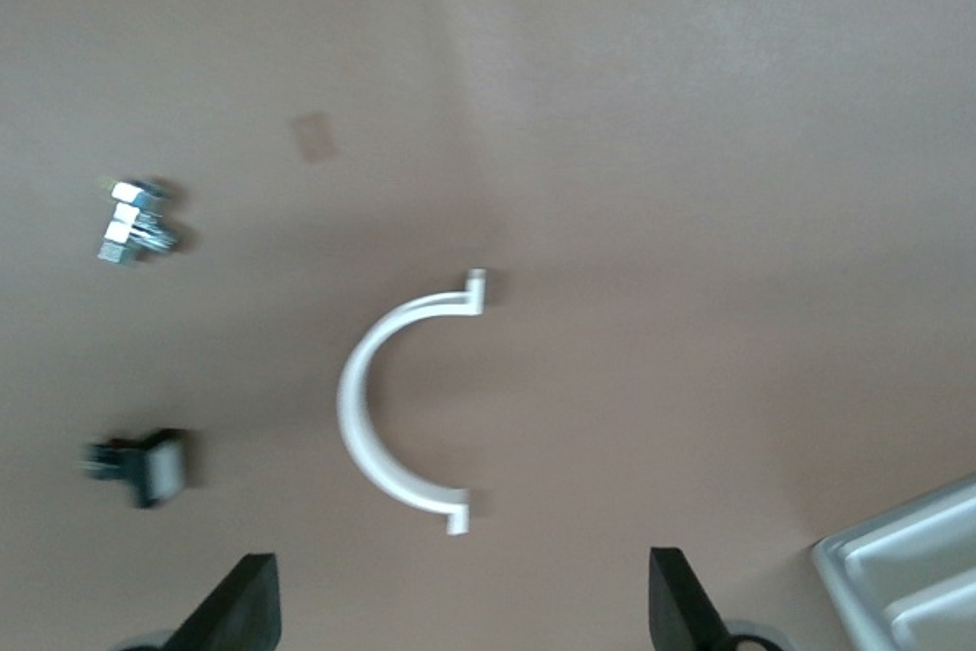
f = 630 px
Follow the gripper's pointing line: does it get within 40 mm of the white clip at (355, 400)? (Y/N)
N

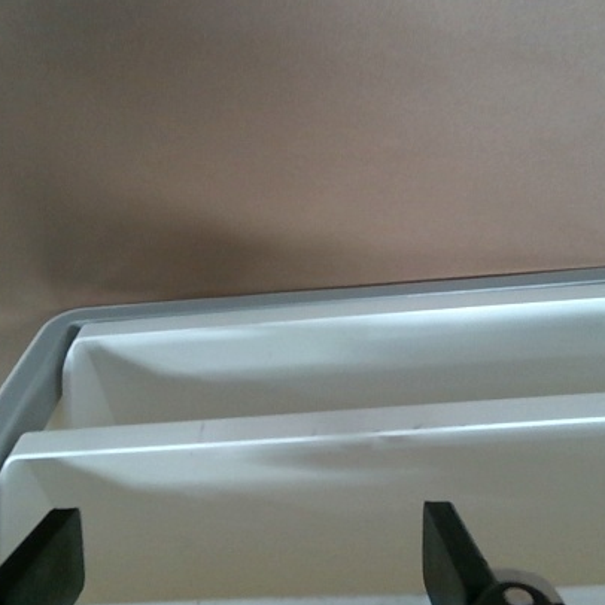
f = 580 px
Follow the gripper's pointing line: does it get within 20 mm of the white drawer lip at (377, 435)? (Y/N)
N

